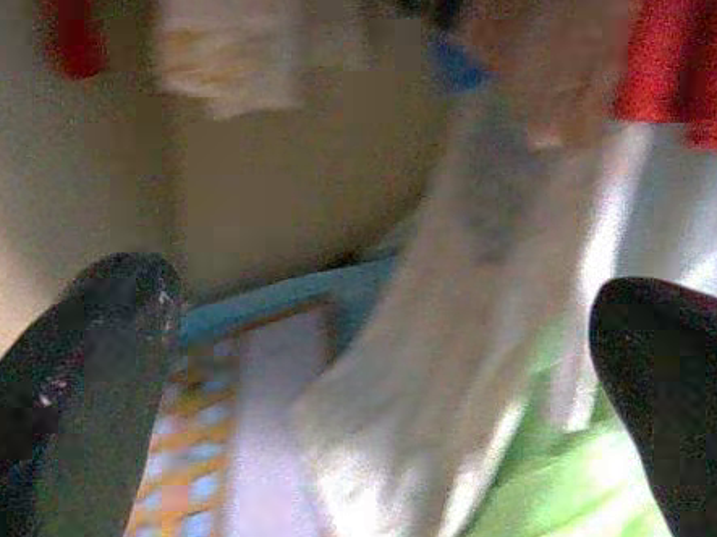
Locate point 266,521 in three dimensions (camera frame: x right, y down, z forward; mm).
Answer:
(-77, 212, 557)

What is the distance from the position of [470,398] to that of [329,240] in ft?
1.04

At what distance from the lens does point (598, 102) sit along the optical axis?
19.5 centimetres

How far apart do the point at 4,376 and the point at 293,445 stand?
0.56 m

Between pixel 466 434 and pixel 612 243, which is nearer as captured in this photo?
pixel 612 243

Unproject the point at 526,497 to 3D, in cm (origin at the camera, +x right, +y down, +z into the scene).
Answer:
(10.4, 14.1, 41.2)

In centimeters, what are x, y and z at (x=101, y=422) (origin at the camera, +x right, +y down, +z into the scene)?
(-2.8, 1.7, 7.2)

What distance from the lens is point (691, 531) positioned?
80mm

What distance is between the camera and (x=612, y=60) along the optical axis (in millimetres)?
187

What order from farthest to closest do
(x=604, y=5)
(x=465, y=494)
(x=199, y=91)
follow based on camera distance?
(x=465, y=494) > (x=199, y=91) > (x=604, y=5)

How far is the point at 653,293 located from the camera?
9.0cm

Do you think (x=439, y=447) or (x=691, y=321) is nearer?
(x=691, y=321)

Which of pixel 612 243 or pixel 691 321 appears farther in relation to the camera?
pixel 612 243

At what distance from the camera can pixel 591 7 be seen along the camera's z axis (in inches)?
7.46

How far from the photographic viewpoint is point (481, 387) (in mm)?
432

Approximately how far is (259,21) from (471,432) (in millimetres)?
288

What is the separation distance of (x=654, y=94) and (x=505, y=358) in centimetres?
23.6

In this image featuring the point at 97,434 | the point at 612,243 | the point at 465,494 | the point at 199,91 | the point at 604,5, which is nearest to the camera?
the point at 97,434

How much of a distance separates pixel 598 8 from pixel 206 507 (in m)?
0.53

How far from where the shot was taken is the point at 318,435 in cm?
59.6

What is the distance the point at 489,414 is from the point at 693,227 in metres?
0.17

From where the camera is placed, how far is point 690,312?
82mm

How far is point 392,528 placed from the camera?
1.647 feet
